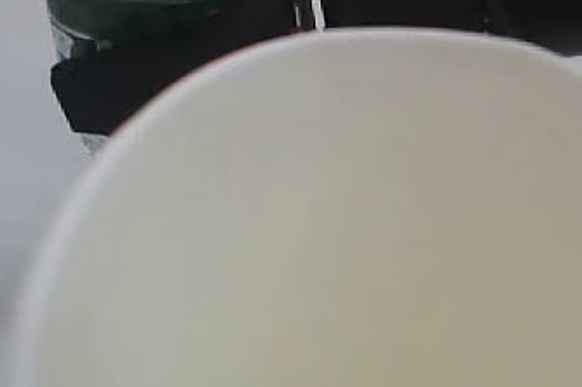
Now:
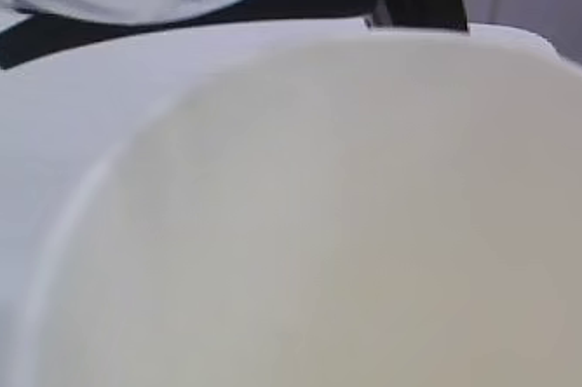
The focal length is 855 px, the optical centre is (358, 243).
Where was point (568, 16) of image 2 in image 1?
out of view
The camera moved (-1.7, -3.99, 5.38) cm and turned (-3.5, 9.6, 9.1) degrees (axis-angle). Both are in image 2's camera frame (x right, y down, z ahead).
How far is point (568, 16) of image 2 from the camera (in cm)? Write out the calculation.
Same point in image 1: out of view, so can't triangulate
Depth by eye ≈ 173.5 cm
